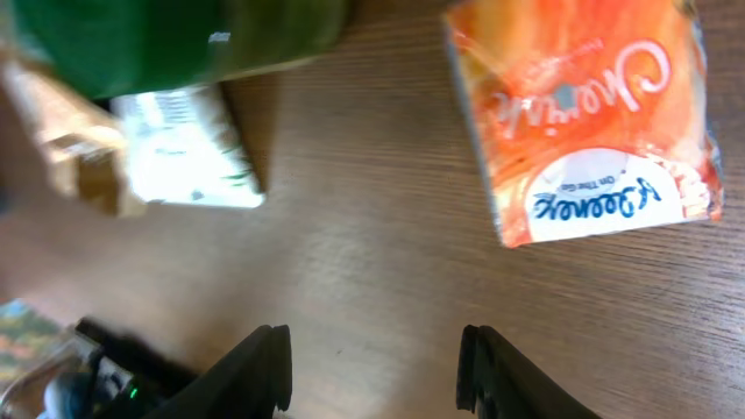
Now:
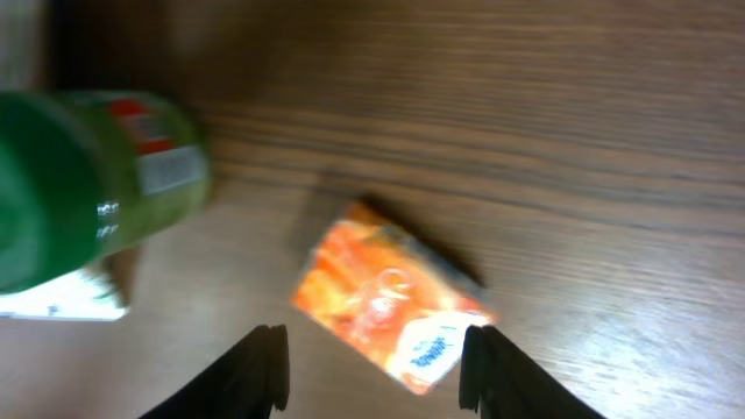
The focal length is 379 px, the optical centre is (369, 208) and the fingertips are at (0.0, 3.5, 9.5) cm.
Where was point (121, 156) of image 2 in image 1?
out of view
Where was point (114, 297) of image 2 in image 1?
[250, 179]
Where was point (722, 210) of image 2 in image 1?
out of view
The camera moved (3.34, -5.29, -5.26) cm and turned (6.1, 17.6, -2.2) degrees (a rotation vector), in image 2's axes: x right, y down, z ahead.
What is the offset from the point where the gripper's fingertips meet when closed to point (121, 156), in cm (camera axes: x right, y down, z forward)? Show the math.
Match in image 1: out of view, so can't triangulate
Depth by eye ~ 13.7 cm
Right of the camera = (x - centre x) * depth / focal length = (121 - 369) * 13.7 / 379 = -9.0 cm
Down from the camera = (y - centre y) * depth / focal length = (156 - 208) * 13.7 / 379 = -1.9 cm
Offset = (right, down, depth) - fingertips = (-9.0, -1.9, 13.7) - (0.0, 3.5, 9.5) = (-9.0, -5.4, 4.2) cm
Is that point where the fingertips would close? no
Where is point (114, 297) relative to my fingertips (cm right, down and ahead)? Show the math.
Match in image 1: (250, 179)
Lens distortion: small
With the camera's turn undone = (250, 179) rotated by (-6.1, -17.6, 2.2) degrees = (105, 211)
Parallax in y = 211 - 297 = -86 px
Pixels from centre = 211 - 208 = 3 px
Depth = (focal length * move down - pixels from centre * move ahead) / parallax = (379 * (-5.29) - 3 * (-5.26)) / (-86) = (-2004.91 - (-15.78)) / (-86) = -1989.13 / (-86) = 23.1 cm
Right of the camera ~ -15.7 cm
Down from the camera ~ 5.5 cm
Offset = (right, down, depth) - fingertips = (-15.7, 5.5, 23.1) - (0.0, 3.5, 9.5) = (-15.7, 2.0, 13.6) cm
Is that point where the fingertips would close? no
